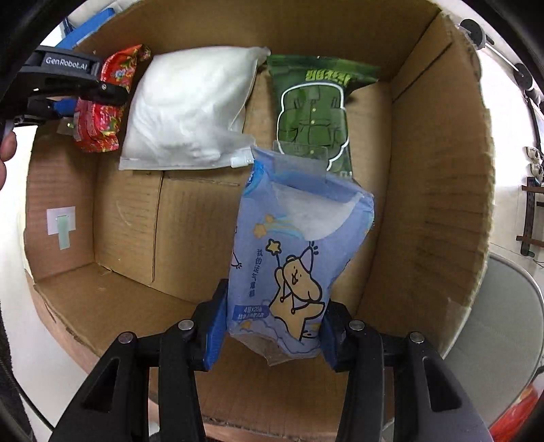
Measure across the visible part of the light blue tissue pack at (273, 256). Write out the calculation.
Real size ≈ 4.5 cm
Opposite edges: (233, 246), (339, 275)
Apparent size = √((339 - 233)² + (275 - 246)²) = 110 px
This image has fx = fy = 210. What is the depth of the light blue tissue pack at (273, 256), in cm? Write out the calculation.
Distance from the camera = focal length × real size / apparent size = 210 × 4.5 / 110 = 8.6 cm
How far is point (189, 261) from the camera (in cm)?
19.1
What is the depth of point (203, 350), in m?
0.063
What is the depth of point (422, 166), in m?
0.106
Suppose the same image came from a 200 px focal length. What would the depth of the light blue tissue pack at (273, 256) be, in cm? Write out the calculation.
Distance from the camera = focal length × real size / apparent size = 200 × 4.5 / 110 = 8.2 cm
